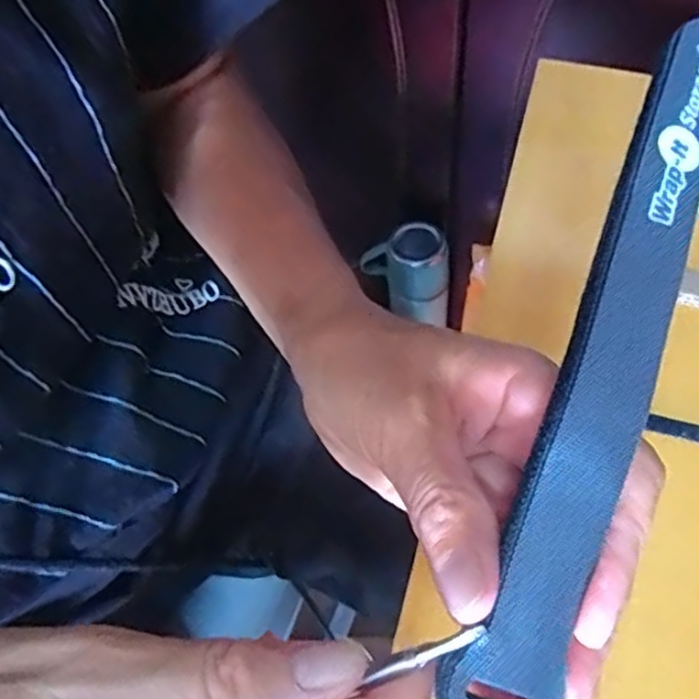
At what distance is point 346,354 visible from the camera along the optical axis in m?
0.21

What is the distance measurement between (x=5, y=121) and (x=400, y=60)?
1.434 feet

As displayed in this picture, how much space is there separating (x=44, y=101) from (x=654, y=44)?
17.28 inches

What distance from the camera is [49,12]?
222 mm

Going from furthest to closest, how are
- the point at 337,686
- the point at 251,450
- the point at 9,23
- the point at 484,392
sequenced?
the point at 251,450 > the point at 9,23 > the point at 484,392 > the point at 337,686

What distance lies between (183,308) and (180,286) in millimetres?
14

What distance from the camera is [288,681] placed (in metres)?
0.15

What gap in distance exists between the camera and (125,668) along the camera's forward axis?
144 millimetres

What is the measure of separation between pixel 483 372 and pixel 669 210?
64 millimetres

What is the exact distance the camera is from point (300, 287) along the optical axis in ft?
0.82

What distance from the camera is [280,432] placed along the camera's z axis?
381mm

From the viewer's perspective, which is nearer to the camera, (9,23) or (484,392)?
(484,392)

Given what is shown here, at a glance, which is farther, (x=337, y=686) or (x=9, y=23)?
(x=9, y=23)

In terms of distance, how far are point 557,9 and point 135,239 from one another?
39.5 centimetres

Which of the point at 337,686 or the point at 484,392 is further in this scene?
the point at 484,392

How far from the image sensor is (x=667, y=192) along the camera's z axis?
0.567 ft

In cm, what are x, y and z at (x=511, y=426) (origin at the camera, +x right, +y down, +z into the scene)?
(4.6, 2.2, 18.6)

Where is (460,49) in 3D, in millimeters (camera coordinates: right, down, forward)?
(96, -249, 585)

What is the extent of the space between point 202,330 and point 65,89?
0.15m

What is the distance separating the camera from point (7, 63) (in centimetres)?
21.5

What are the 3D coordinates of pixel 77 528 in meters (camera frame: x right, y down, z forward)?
(-0.114, 0.077, 0.296)

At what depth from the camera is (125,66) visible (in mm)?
254

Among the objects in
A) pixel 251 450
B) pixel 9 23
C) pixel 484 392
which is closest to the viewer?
pixel 484 392
